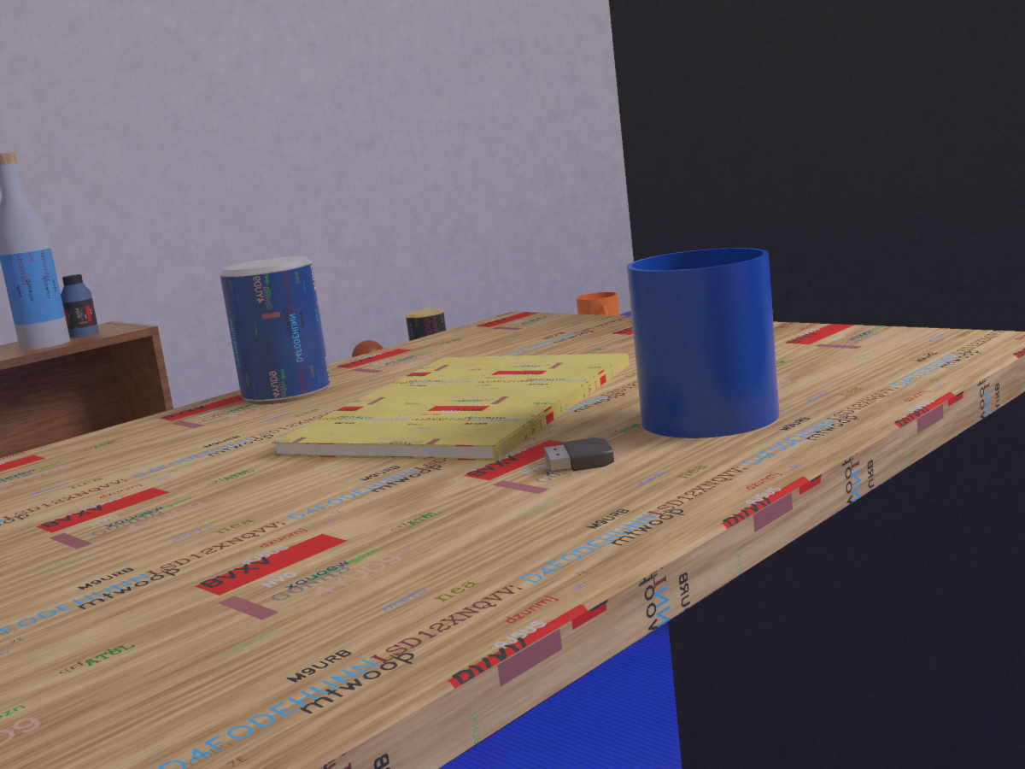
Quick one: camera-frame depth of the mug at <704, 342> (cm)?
67.1 centimeters.

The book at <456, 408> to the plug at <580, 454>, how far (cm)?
16.2 centimeters.

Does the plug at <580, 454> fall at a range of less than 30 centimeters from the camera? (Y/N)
N.

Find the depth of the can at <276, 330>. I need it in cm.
90.2 centimeters.

